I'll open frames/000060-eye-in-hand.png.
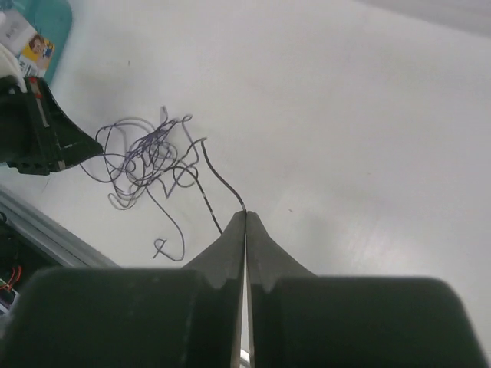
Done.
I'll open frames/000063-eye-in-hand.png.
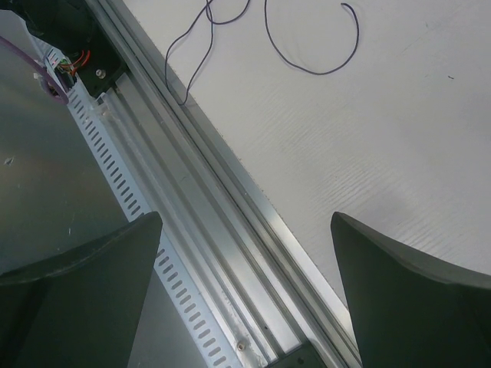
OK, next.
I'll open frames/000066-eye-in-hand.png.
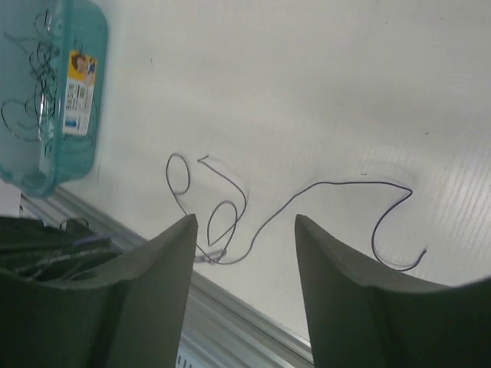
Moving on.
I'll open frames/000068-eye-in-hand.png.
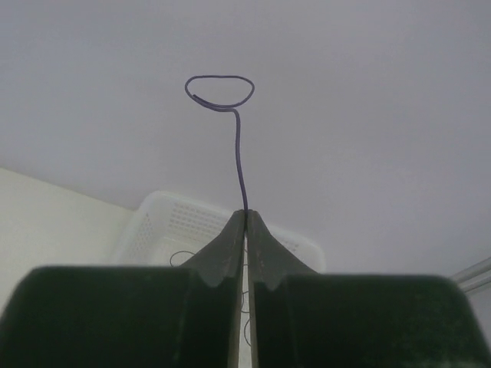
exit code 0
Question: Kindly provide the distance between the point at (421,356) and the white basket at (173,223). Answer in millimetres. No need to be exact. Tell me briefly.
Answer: ~582 mm

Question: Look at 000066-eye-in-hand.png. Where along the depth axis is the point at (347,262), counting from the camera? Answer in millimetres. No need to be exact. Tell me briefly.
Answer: About 86 mm from the camera.

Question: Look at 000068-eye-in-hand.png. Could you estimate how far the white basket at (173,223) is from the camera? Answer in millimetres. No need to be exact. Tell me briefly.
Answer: About 585 mm from the camera.

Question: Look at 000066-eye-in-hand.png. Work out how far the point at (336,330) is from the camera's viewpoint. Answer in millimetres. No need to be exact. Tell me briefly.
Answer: The point at (336,330) sits about 81 mm away.

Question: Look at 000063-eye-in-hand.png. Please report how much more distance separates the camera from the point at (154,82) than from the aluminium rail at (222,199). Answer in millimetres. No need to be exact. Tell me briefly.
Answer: Around 56 mm, I think.

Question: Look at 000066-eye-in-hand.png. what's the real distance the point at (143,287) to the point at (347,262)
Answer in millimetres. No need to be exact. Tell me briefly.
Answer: About 56 mm apart.

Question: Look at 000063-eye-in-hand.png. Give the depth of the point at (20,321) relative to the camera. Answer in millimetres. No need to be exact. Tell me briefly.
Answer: Roughly 60 mm from the viewpoint.

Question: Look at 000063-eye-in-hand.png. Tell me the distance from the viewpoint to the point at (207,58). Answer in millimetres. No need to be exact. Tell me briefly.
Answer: Roughly 370 mm.

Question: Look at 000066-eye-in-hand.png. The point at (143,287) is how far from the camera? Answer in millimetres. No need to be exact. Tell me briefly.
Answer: I'd say 76 mm.

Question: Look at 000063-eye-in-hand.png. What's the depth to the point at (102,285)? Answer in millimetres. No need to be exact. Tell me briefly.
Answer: It's 92 mm away.

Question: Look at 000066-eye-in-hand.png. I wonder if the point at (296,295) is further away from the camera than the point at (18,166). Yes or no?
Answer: no

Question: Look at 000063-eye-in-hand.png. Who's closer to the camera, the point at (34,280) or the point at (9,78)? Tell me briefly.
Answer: It's the point at (34,280).

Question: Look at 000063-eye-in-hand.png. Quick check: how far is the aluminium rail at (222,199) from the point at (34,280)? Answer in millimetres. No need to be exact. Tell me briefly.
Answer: Roughly 275 mm in a straight line.

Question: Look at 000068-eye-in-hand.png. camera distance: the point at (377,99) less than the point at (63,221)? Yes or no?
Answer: yes

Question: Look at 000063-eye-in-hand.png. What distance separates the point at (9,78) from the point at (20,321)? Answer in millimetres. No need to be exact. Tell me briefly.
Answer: Straight line: 632 mm.

